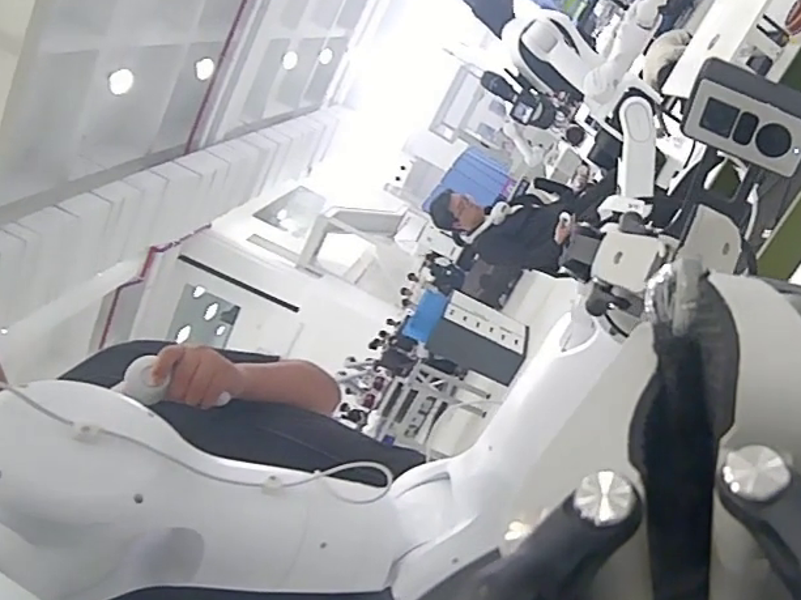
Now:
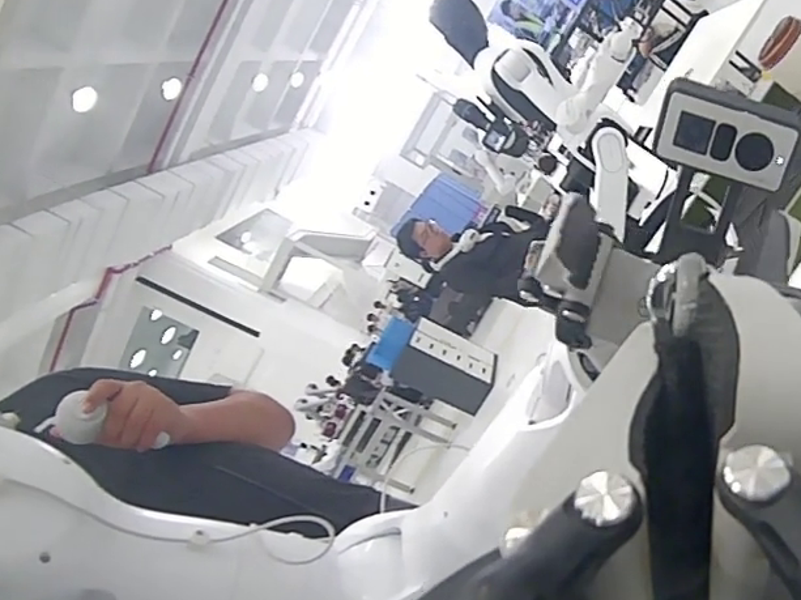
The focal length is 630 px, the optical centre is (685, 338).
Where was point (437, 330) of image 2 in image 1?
[469, 302]
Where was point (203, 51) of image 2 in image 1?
[233, 30]
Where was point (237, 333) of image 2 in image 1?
[276, 309]
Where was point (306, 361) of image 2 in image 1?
[344, 335]
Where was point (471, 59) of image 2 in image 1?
[497, 31]
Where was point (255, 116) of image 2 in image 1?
[286, 94]
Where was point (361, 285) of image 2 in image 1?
[394, 260]
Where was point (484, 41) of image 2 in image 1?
[510, 12]
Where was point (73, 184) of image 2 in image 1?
[115, 165]
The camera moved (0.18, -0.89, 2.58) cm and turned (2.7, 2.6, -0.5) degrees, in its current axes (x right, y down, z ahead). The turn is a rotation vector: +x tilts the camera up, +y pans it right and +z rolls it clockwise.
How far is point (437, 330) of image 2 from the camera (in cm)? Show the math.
Match in image 1: (469, 302)
Lens distortion: small
Without the rotation = (469, 302) rotated by (-2.7, -2.6, 0.5) degrees = (437, 329)
Shift in y = 329 - 330 = -1 px, too small to triangulate
Depth by eye: about 438.1 cm
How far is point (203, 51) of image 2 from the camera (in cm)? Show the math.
Match in image 1: (233, 30)
Lens distortion: too large to triangulate
Depth by eye: about 516.4 cm
